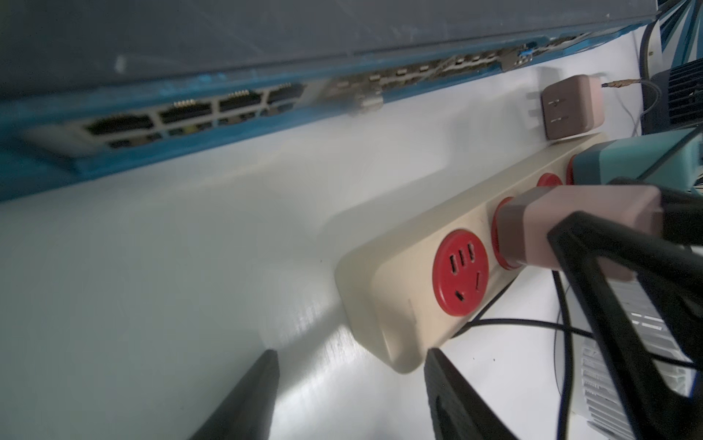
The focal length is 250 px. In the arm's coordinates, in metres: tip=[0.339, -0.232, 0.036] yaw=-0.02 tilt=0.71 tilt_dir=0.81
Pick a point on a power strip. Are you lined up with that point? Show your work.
Power strip: at (383, 290)
Spot straight below the gripper: (329, 338)
Gap right in the image ≈ 0.008 m
Gap up in the image ≈ 0.025 m
Image right, in the arm's axes = (cos(yaw), sin(yaw)) = (cos(-0.02), sin(-0.02)) = (1.000, -0.020)
Image up, in the arm's axes = (-sin(yaw), cos(yaw)) = (0.020, 1.000)
Move = gap right × image right + gap up × image up = 0.008 × (1.000, -0.020) + 0.025 × (0.020, 1.000) = (0.009, 0.025) m
Goal = tip + move = (0.339, -0.232) + (0.009, 0.025) = (0.348, -0.207) m
Length of the move = √(0.009² + 0.025²) = 0.027 m
Lined up (within 0.02 m)? 0.027 ≥ 0.02, so no
